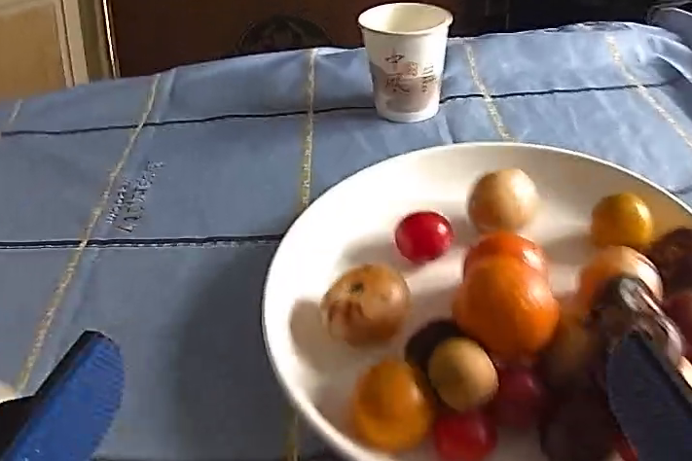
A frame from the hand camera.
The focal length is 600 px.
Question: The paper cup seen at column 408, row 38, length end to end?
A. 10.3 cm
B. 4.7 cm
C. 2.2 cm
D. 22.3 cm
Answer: A

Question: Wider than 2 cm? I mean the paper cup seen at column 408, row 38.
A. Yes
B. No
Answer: A

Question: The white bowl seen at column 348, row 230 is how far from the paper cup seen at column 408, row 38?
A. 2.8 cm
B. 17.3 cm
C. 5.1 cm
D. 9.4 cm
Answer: B

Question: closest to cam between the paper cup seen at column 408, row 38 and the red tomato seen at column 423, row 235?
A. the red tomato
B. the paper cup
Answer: A

